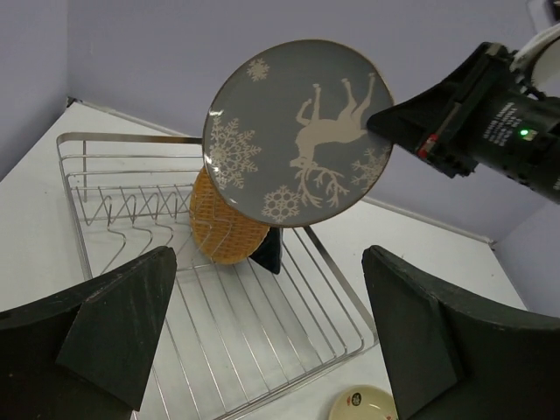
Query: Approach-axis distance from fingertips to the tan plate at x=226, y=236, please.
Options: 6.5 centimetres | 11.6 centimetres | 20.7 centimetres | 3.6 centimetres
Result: 20.7 centimetres
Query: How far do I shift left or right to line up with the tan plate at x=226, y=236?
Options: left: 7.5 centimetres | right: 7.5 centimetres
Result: left: 7.5 centimetres
